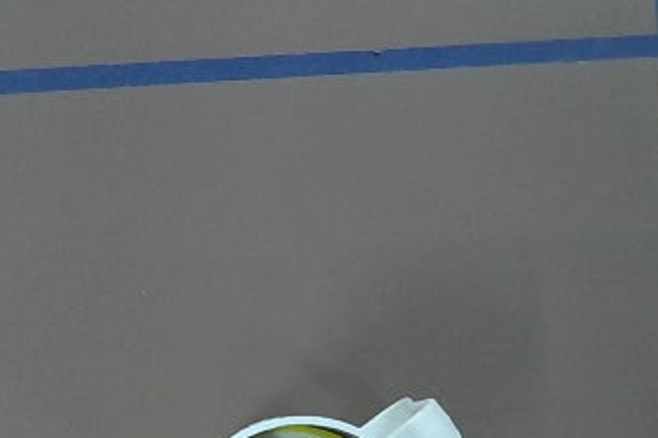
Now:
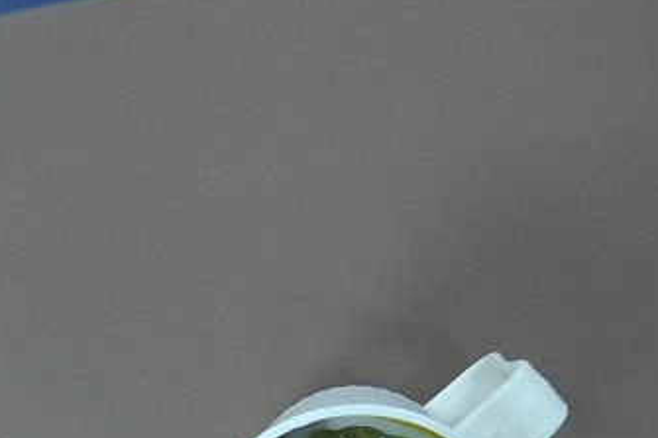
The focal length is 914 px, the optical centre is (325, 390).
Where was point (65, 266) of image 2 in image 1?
[63, 299]
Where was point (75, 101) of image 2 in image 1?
[86, 168]
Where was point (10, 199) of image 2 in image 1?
[23, 240]
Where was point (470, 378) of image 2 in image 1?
[390, 412]
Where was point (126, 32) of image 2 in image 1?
[134, 119]
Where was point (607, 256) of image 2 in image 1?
[496, 332]
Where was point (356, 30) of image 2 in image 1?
[317, 140]
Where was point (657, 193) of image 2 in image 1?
[535, 288]
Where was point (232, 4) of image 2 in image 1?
[222, 108]
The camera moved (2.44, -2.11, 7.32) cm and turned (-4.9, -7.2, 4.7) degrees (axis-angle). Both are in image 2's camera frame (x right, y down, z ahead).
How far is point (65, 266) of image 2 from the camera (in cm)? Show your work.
In image 1: (63, 299)
Lens distortion: small
With the camera's turn undone = (63, 299) rotated by (4.9, 7.2, -4.7) degrees = (172, 240)
Shift in x = 172 - 65 = 107 px
Pixels from centre = 172 - 325 = -153 px
Depth = (focal length * move right - pixels from centre * move ahead) / shift = (914 * 2.44 - (-153) * 7.32) / 107 = (2230.16 - (-1119.96)) / 107 = 3350.12 / 107 = 31.3 cm
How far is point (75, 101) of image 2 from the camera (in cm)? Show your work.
In image 1: (86, 168)
Lens distortion: small
With the camera's turn undone = (86, 168) rotated by (4.9, 7.2, -4.7) degrees = (181, 106)
Shift in x = 181 - 75 = 106 px
Pixels from centre = 181 - 325 = -144 px
Depth = (focal length * move right - pixels from centre * move ahead) / shift = (914 * 2.44 - (-144) * 7.32) / 106 = (2230.16 - (-1054.08)) / 106 = 3284.24 / 106 = 31.0 cm
